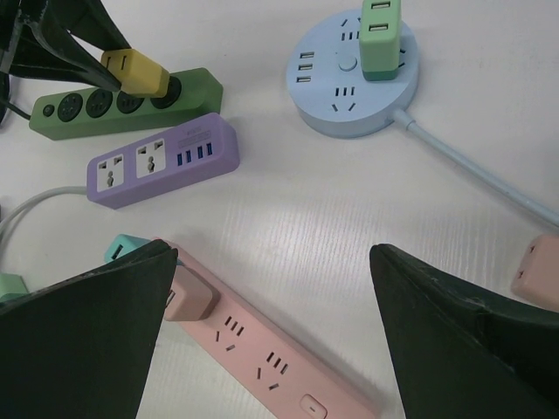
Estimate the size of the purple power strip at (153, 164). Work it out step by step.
Real span: about 16.0 cm
Edges: (88, 186), (236, 137)
Apparent span = sqrt((236 - 88)^2 + (186 - 137)^2) = 156 px
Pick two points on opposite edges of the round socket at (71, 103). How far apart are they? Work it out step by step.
Real span: about 3.6 cm
Edges: (62, 121), (77, 93)
Apparent span = sqrt((77 - 62)^2 + (121 - 93)^2) = 32 px
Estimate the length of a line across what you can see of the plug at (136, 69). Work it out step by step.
Real span: about 3.6 cm
Edges: (123, 90), (145, 56)
Apparent span = sqrt((145 - 123)^2 + (90 - 56)^2) = 40 px
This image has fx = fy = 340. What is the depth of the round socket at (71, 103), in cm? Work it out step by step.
Distance from the camera = focal length * real span / apparent span = 340 * 3.6 / 32 = 38.2 cm
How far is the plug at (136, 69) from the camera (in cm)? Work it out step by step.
Distance from the camera = focal length * real span / apparent span = 340 * 3.6 / 40 = 30.6 cm
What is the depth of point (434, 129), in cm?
27.0
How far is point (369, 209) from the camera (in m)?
0.272
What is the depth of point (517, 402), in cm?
6.3
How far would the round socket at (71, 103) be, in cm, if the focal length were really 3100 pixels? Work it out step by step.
Distance from the camera = focal length * real span / apparent span = 3100 * 3.6 / 32 = 348.8 cm
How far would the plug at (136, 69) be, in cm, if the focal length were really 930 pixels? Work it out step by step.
Distance from the camera = focal length * real span / apparent span = 930 * 3.6 / 40 = 83.7 cm
